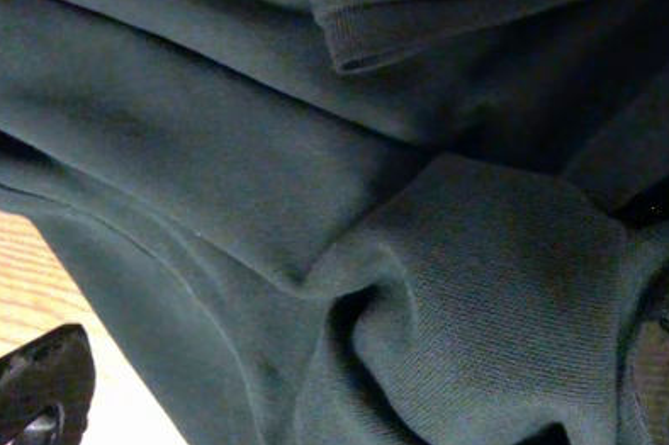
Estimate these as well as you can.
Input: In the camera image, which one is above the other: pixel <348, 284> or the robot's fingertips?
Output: pixel <348, 284>
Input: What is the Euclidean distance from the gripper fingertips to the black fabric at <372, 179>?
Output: 0.072 meters
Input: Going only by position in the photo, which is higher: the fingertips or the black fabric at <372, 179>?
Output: the black fabric at <372, 179>
